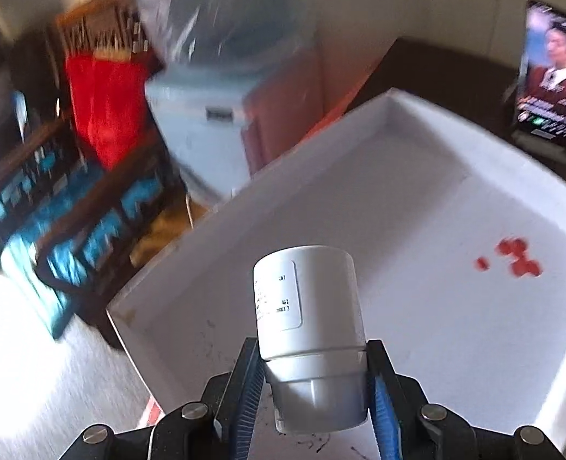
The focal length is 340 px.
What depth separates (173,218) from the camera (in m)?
0.831

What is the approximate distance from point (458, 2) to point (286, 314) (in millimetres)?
607

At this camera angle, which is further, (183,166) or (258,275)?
(183,166)

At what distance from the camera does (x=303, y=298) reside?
0.321 ft

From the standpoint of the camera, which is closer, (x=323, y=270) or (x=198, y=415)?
(x=198, y=415)

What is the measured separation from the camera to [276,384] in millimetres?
93

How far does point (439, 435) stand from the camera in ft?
0.195

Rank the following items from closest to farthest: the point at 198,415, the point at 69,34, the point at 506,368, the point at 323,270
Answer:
the point at 198,415, the point at 323,270, the point at 506,368, the point at 69,34

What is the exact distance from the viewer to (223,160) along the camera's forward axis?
0.615m

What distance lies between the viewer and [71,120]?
0.984 meters

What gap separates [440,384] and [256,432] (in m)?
0.112

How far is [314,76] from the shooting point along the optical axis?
63.2cm

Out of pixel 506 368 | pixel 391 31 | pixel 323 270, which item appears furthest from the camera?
pixel 391 31

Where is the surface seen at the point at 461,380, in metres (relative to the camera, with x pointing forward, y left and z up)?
(0.165, -0.107, -0.088)

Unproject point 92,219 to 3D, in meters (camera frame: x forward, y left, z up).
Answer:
(0.624, 0.399, 0.033)

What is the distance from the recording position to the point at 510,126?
30.0 centimetres

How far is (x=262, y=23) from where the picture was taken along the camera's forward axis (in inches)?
18.35

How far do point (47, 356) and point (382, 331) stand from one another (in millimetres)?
1305

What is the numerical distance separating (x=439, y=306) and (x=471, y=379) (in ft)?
0.173

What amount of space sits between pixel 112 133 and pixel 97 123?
0.091 m

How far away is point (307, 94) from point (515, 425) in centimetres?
63.8

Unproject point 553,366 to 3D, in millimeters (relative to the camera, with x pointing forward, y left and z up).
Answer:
(155, -180, -86)

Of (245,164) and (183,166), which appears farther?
(183,166)
